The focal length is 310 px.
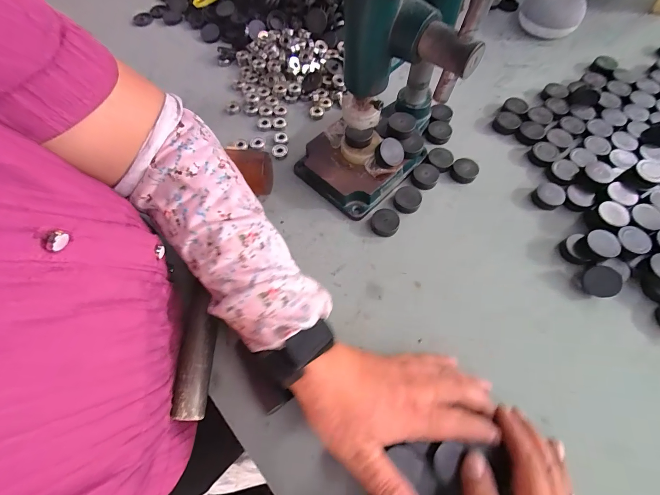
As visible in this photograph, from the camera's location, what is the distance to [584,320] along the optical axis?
32.4cm

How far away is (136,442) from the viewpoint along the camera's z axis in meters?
0.193

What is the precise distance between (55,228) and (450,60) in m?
0.286

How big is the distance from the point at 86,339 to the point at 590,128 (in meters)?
0.598

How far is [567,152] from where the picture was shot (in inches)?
16.26

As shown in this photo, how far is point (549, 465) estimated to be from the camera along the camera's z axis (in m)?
0.236

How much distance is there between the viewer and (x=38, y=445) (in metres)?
0.151

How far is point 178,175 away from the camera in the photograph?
0.236m

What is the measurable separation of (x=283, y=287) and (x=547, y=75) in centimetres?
54.4

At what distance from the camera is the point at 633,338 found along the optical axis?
1.035ft

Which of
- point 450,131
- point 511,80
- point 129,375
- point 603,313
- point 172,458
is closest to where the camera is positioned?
point 129,375

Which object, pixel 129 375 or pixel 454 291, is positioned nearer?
pixel 129 375

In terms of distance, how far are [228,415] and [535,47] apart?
0.702 meters

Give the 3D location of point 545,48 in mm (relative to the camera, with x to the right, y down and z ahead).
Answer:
(358, -332, 517)

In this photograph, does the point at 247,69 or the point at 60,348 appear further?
the point at 247,69

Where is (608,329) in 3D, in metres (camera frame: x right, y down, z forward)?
(0.285, 0.084, 0.318)

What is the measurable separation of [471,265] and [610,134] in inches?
11.29

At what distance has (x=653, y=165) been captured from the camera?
1.206ft

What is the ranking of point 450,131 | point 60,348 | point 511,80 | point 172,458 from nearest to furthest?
point 60,348 → point 172,458 → point 450,131 → point 511,80

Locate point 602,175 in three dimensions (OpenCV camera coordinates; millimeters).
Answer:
(335, -89, 382)

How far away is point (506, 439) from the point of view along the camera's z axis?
253 mm

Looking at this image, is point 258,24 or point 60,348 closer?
point 60,348

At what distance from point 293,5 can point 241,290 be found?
0.503 m
